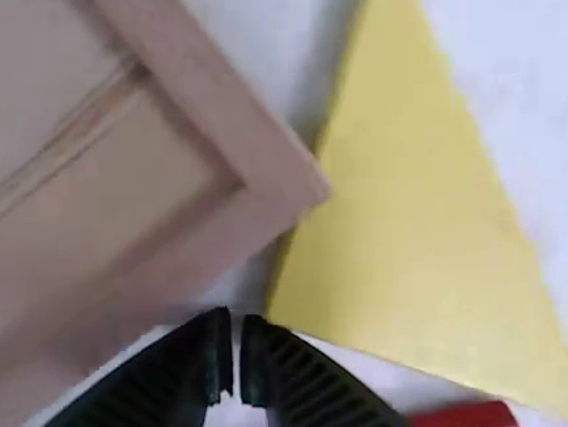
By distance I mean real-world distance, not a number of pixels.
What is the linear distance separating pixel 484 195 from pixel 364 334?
34 millimetres

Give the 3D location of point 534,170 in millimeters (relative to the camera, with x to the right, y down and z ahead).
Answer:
(46, -8, 111)

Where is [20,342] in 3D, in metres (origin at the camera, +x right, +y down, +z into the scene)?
(-0.054, 0.026, 0.118)

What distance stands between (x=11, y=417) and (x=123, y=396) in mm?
39

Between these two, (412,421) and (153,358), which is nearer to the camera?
(153,358)

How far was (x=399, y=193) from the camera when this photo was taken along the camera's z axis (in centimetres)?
10.8

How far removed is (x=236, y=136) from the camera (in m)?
0.101

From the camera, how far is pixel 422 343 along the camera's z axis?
0.381 feet

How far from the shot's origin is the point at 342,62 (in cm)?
10.3

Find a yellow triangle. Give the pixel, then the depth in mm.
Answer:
[423, 242], 111 mm

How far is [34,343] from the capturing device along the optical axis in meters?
0.118

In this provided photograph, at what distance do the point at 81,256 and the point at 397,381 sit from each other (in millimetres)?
70

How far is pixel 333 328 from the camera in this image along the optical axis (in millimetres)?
114

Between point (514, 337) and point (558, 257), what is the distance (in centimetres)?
1.8

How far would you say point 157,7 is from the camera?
9.5 cm

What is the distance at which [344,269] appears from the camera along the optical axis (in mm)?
111
